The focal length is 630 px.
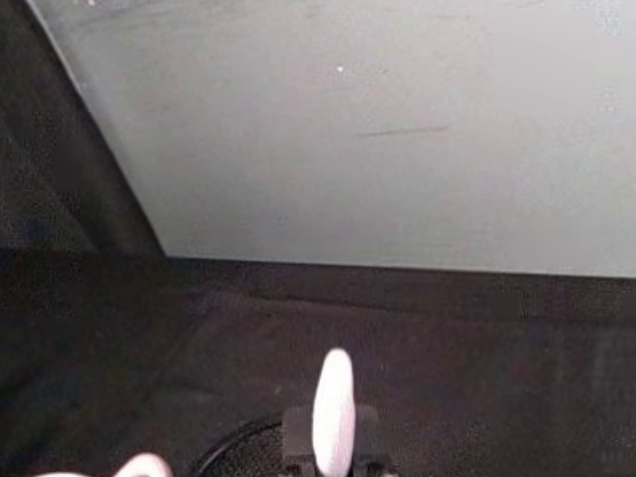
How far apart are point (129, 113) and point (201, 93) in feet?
0.470

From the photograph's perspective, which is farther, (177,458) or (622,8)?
(622,8)

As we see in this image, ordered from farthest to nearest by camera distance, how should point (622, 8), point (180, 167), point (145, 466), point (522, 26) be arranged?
point (180, 167)
point (522, 26)
point (622, 8)
point (145, 466)

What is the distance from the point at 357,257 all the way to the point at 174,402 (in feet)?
1.717

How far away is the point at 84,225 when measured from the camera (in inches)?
38.96

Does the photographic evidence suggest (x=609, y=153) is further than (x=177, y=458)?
Yes

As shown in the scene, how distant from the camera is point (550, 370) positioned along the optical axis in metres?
0.378

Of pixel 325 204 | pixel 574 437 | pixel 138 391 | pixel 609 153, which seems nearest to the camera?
pixel 574 437

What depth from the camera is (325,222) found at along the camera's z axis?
0.914 m

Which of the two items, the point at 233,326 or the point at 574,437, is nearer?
the point at 574,437

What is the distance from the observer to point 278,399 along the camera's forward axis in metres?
0.421

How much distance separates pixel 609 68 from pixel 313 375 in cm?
44.1

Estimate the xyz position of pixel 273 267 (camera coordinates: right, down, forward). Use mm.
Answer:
(-37, 23, 525)

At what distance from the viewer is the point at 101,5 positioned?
80.8cm

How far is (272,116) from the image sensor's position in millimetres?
823

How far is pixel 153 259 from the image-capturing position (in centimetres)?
59.5

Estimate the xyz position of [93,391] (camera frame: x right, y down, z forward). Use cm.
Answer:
(-16.8, 11.4, 47.5)

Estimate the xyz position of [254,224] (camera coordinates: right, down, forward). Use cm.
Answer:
(-9.8, -2.3, 96.9)

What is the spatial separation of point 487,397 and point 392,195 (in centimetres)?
48.2

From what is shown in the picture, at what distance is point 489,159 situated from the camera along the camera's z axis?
0.749 metres

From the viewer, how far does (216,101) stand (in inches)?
33.13

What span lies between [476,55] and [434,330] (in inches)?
14.46

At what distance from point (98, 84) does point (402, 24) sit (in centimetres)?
47.1
